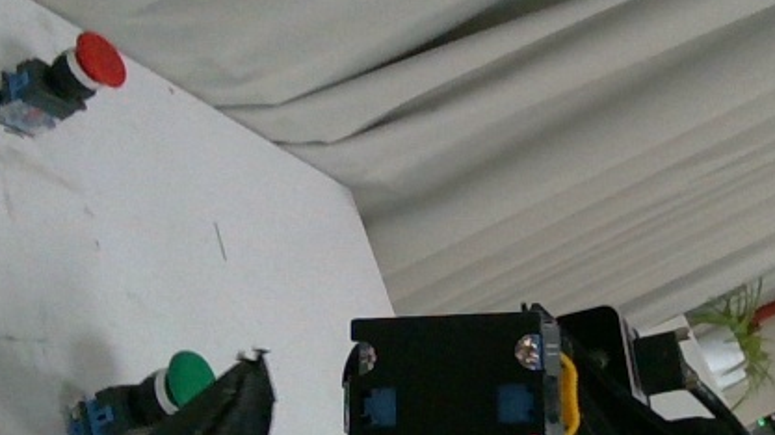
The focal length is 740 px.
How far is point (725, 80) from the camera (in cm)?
100.8
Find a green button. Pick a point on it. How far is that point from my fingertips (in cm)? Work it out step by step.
Where the fingertips would meet: pixel (551, 365), depth ≈ 10.2 cm
Green button: pixel (190, 374), depth ≈ 40.6 cm
Forward = object depth − fingertip depth = 40.6 − 10.2 = 30.4 cm
Right of the fingertips ≈ -17.1 cm
Down from the fingertips ≈ 6.9 cm
Straight-line distance = √(forward² + right² + down²) = √(30.4² + (-17.1)² + 6.9²) = 35.6 cm
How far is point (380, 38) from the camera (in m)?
0.705
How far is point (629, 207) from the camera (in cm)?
131.9
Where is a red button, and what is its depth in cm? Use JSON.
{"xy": [99, 58], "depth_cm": 46.0}
